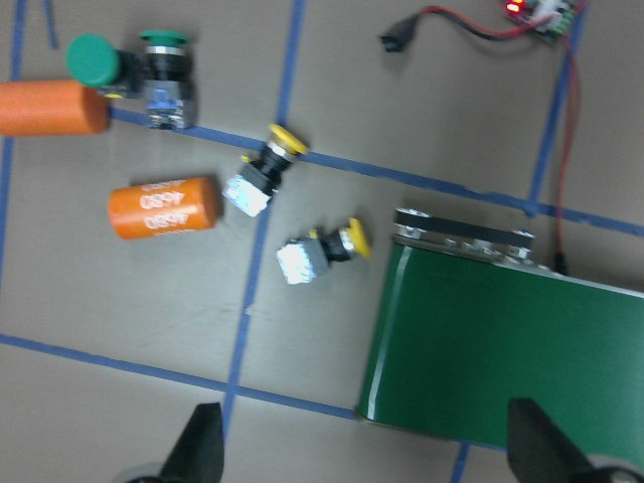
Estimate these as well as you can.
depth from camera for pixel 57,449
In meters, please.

Somewhere near 0.476 meters.

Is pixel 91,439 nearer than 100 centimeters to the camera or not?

Yes

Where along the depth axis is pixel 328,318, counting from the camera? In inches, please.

Depth: 17.7 inches.

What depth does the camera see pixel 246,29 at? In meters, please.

0.410 meters, roughly.

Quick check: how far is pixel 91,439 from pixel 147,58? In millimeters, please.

Around 374 millimeters, point to point.

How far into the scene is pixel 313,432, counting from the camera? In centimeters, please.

46.9 centimeters.

